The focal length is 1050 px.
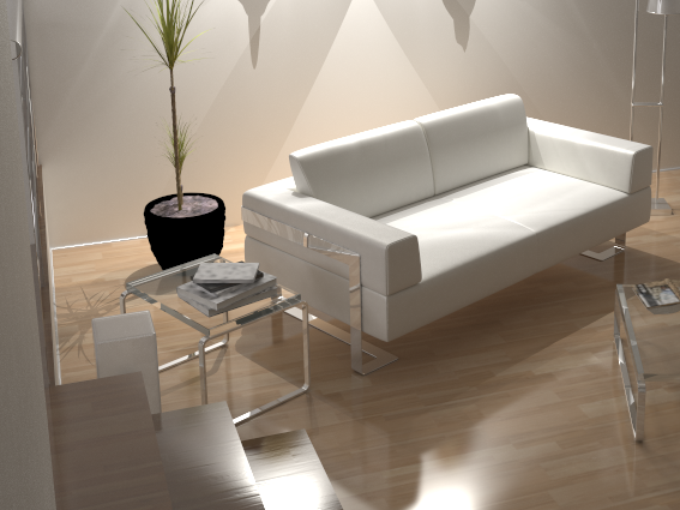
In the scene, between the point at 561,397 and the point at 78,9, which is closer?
the point at 561,397

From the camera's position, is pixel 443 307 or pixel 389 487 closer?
pixel 389 487

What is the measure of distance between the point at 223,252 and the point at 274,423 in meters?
1.64

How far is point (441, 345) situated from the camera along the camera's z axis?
439 centimetres

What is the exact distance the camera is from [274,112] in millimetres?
5543

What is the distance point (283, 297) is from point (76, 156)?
6.32 feet

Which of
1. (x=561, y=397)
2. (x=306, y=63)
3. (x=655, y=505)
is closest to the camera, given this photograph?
(x=655, y=505)

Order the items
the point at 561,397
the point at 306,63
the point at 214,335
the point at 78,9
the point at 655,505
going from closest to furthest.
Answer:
the point at 655,505, the point at 214,335, the point at 561,397, the point at 78,9, the point at 306,63

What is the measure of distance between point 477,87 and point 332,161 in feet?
5.45

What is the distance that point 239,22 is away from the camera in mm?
5313

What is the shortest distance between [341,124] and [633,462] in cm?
269

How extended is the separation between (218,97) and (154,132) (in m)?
0.37

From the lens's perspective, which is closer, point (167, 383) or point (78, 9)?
point (167, 383)

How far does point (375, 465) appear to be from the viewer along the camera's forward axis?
363cm

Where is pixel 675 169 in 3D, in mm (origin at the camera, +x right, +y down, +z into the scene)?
(2074, -517, 6386)

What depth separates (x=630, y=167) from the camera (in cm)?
485

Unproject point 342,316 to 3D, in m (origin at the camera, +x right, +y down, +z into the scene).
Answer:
(0.01, 0.23, 4.18)

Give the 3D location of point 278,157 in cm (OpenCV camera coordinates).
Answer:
(-33, -52, 564)

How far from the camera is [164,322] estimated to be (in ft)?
15.3

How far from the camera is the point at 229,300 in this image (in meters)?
3.79

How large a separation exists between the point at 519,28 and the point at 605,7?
548 millimetres

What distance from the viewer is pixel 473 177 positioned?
502 centimetres

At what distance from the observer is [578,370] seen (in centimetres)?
416
